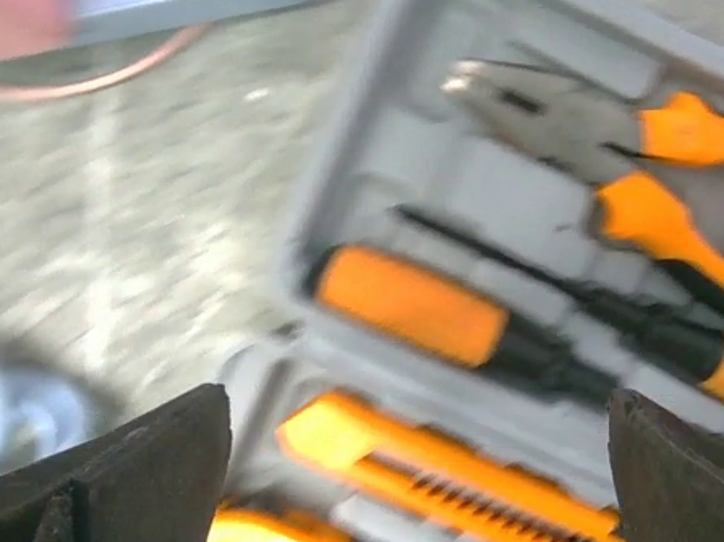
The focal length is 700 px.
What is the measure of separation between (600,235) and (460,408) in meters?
0.07

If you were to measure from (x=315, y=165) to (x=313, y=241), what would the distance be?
2.4 centimetres

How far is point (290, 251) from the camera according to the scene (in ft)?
0.73

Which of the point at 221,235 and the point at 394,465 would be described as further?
the point at 221,235

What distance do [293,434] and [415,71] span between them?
11.7cm

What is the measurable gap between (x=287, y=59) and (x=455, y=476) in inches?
5.48

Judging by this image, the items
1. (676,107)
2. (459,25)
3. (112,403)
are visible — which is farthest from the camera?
(112,403)

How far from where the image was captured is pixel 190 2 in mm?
207

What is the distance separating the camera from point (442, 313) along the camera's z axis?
0.659 ft

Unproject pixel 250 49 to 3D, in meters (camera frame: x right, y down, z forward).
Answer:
(-0.034, -0.069, 0.231)

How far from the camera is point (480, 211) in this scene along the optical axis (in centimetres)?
21.8

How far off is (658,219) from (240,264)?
0.430 ft

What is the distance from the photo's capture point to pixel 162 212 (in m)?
0.24

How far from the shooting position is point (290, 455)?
0.23 metres

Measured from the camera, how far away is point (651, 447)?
0.11m

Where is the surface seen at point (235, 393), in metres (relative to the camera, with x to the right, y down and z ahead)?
(-0.041, 0.041, 0.236)

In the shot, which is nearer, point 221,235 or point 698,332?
point 698,332

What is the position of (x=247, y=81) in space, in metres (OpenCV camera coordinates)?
(-0.036, -0.060, 0.231)

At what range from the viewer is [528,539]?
0.675 ft

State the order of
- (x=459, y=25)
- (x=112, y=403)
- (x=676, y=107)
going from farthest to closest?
1. (x=112, y=403)
2. (x=459, y=25)
3. (x=676, y=107)

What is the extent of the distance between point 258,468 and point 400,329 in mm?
75

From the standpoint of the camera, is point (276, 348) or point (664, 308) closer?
point (664, 308)

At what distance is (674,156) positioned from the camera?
0.20 metres
